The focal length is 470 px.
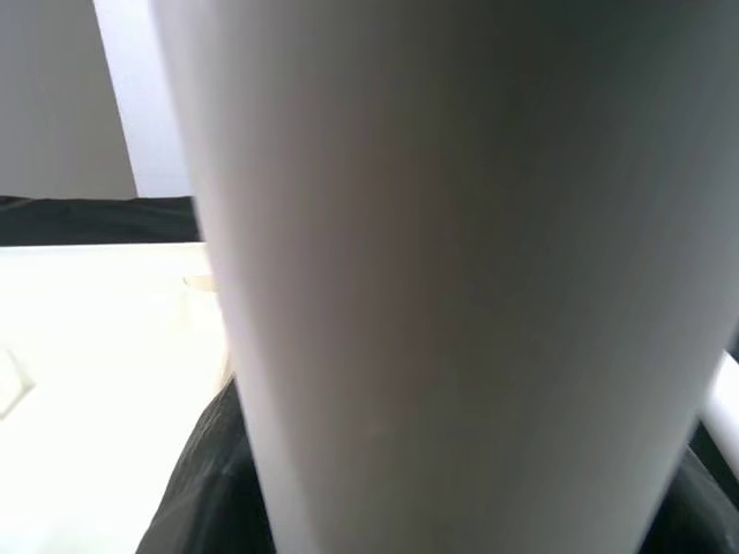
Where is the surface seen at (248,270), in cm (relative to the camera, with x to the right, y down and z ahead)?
(-1.4, 0.0, 5.3)

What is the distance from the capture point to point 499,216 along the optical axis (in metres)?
0.042

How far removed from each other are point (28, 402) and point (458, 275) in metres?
0.330

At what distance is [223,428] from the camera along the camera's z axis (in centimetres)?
6.5

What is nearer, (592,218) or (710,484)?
(592,218)

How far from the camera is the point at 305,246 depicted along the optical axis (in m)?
0.047

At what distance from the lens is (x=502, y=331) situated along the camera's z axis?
46 millimetres

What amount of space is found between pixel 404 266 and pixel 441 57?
0.061 feet

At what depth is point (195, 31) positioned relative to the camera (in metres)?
0.042

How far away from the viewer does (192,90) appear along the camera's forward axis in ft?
0.162

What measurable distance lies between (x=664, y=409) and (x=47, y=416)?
0.319m

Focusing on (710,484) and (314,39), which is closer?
(314,39)

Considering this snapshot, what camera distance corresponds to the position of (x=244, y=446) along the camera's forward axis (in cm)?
6.4

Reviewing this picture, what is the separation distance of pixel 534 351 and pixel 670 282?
16 mm

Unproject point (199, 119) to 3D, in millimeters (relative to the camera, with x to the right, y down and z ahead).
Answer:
(-19, -17, 50)

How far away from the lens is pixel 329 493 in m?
0.060

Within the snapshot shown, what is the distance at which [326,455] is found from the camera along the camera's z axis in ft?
0.188

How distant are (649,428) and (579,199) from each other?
1.35 inches

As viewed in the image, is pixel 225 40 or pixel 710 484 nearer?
pixel 225 40

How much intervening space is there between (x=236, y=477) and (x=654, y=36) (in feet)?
0.213

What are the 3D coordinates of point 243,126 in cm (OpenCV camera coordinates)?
(-1.2, -1.4, 4.5)
